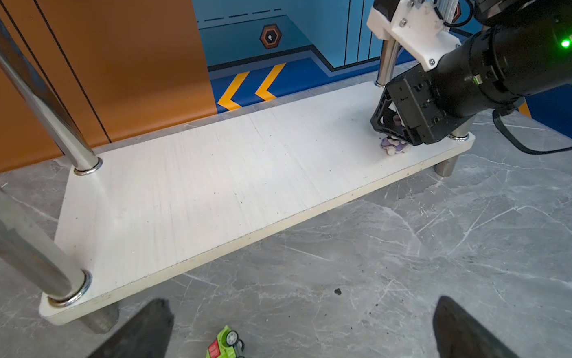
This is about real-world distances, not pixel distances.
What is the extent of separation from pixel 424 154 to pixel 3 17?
1.920 ft

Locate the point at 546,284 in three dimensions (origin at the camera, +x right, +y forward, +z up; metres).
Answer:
(0.284, 0.291, -0.107)

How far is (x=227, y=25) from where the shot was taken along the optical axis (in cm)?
49.0

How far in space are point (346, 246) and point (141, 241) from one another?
22.2 cm

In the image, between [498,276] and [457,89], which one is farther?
[498,276]

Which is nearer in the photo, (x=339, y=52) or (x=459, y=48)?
(x=459, y=48)

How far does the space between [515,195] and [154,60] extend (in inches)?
23.78

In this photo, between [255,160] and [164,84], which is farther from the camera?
[164,84]

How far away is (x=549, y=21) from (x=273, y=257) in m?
0.31

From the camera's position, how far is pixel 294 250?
0.34 metres

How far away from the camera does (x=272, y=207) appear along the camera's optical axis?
298mm

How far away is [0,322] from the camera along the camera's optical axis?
0.30 metres

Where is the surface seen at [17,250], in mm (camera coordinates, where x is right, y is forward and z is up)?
(-180, 199, -44)

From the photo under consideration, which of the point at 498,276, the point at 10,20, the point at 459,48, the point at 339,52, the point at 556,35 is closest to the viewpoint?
the point at 556,35

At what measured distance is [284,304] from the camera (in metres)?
0.30

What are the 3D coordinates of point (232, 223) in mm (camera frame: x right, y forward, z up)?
(-54, 286, -41)

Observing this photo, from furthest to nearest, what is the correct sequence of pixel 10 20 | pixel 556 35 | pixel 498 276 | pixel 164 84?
pixel 164 84 → pixel 10 20 → pixel 498 276 → pixel 556 35

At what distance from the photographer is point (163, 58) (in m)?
0.48

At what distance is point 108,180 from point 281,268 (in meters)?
0.23

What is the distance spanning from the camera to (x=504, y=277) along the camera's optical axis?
29.8 cm

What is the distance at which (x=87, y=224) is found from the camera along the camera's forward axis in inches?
11.66

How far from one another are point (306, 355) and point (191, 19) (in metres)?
0.49

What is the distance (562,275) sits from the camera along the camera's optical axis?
11.64 inches
